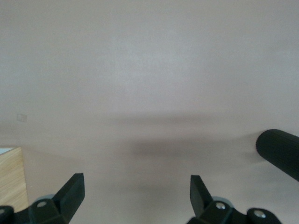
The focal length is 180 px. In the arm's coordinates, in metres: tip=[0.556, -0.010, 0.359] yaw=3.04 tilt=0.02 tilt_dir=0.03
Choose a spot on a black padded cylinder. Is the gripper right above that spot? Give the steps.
Black padded cylinder: at (280, 151)
Spot straight below the gripper: (148, 118)
Offset right in the picture: about 0.318 m
Offset up in the picture: about -0.068 m
Picture right, in the arm's axes = (cos(yaw), sin(yaw)) = (cos(3.04), sin(3.04)) = (-0.995, 0.101)
Picture up, in the arm's axes = (-sin(yaw), cos(yaw)) = (-0.101, -0.995)
Move = offset right * picture right + offset up * picture up = 0.318 * (-0.995, 0.101) + (-0.068) * (-0.101, -0.995) = (-0.310, 0.100) m
New position = tip + move = (0.556, -0.010) + (-0.310, 0.100) = (0.246, 0.090) m
Length of the move = sqrt((-0.310)^2 + 0.100^2) = 0.326 m
Lined up (within 0.02 m)? 0.326 >= 0.02, so no
